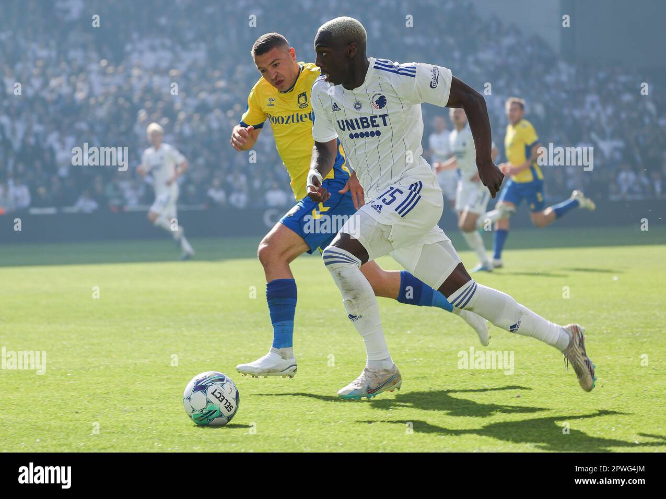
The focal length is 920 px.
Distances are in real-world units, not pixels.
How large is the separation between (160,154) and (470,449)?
15386mm

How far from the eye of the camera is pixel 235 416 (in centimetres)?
507

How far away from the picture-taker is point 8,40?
26612 mm

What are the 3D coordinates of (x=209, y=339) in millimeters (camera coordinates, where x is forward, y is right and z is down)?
(7971, -1073, 781)

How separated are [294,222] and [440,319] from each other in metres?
3.15

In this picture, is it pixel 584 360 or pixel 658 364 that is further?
pixel 658 364

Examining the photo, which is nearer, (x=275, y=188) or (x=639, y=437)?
(x=639, y=437)

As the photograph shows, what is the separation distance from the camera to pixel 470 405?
531 centimetres

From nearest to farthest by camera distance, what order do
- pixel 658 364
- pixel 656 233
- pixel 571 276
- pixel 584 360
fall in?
pixel 584 360 → pixel 658 364 → pixel 571 276 → pixel 656 233

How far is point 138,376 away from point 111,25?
23620mm

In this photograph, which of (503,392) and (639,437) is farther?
(503,392)

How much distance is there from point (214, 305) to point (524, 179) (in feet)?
21.5

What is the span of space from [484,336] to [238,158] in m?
19.4

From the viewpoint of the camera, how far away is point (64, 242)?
71.4 feet

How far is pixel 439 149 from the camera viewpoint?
68.2 ft

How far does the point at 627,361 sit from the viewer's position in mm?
6530

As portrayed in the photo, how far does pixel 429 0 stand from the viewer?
32411 millimetres

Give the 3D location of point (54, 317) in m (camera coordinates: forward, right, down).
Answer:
(9.53, -2.89, 0.71)

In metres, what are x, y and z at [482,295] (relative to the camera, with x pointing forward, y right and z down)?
(5.20, 0.84, 0.26)

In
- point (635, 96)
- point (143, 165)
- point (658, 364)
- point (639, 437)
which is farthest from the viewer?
point (635, 96)

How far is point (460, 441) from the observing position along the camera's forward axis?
14.4 ft

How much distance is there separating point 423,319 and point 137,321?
2.84 metres

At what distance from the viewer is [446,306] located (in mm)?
6751
